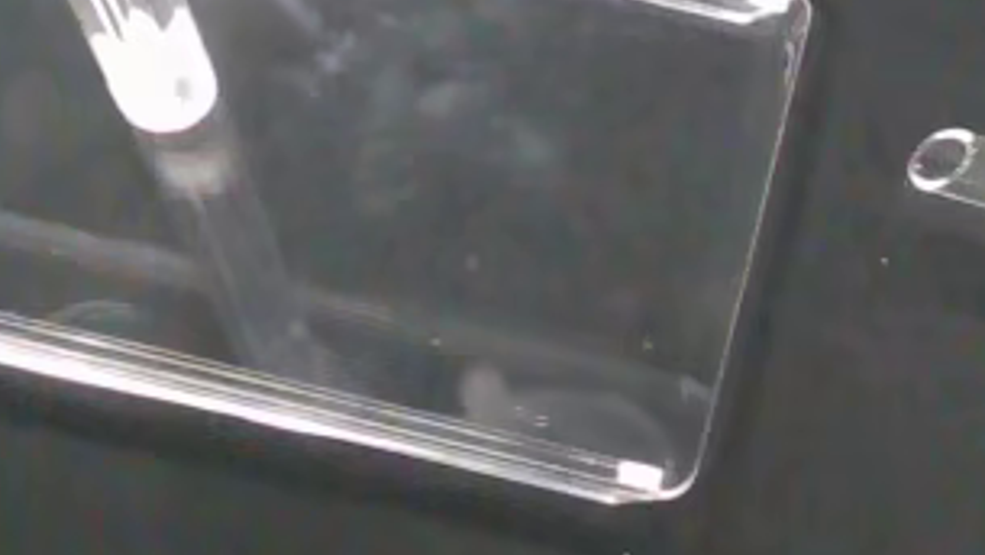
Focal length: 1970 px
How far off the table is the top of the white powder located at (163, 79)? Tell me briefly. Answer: Its top is 31 millimeters up.
